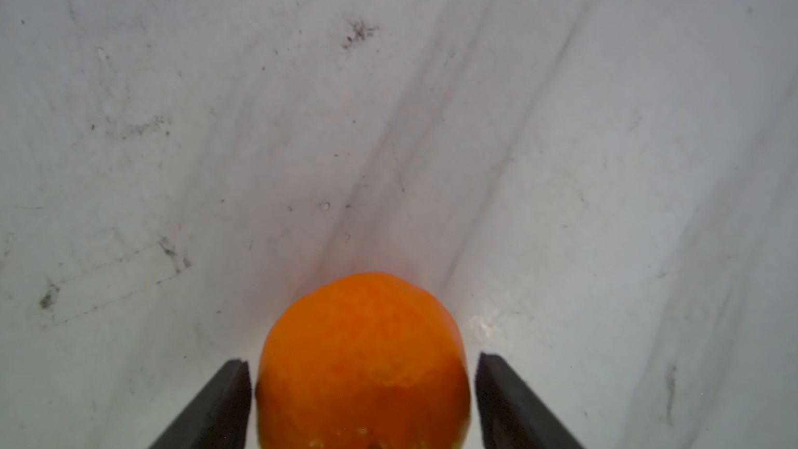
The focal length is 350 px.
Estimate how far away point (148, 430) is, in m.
0.120
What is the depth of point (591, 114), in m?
0.129
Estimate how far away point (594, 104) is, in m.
0.129
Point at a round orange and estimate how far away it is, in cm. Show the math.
Location: (363, 375)
Opposite edges: (256, 385), (468, 385)
Apparent size = 468 - 256 = 212 px
Physical size ≈ 5.3 cm
Depth = focal length · physical size / apparent size = 350 · 5.3 / 212 = 8.8 cm
